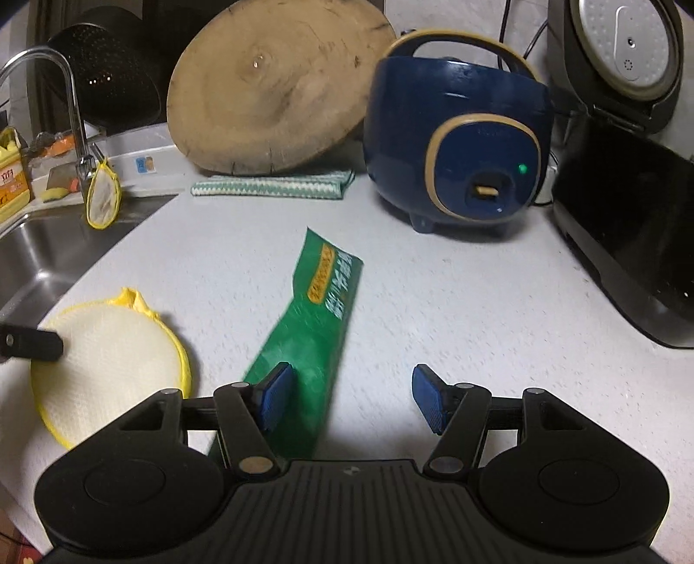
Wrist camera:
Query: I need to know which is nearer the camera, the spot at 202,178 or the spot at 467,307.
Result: That would be the spot at 467,307.
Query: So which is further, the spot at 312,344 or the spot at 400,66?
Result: The spot at 400,66 is farther.
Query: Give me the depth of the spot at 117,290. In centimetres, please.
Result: Close to 25.1 centimeters.
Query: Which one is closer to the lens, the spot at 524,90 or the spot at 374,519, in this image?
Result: Pretty sure it's the spot at 374,519.
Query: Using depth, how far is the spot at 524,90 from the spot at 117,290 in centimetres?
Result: 42.2 centimeters
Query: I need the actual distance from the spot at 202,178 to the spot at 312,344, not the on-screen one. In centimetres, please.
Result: Looks like 47.2 centimeters.
